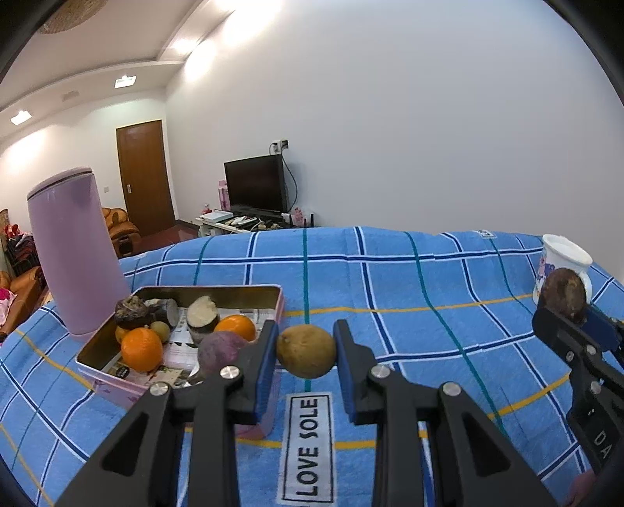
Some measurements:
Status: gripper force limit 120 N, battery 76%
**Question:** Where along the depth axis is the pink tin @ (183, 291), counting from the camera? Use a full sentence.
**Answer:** From the viewpoint of this photo, the pink tin @ (183, 291) is 263 mm away.

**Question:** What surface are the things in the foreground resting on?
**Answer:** A blue checked cloth

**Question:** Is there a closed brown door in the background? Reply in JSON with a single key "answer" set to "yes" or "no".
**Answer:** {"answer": "yes"}

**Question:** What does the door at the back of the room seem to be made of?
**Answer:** The door seems to be made of wood.

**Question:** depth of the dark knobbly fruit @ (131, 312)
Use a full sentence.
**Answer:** The dark knobbly fruit @ (131, 312) is at a depth of 199 mm.

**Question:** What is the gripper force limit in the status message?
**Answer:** 120 N

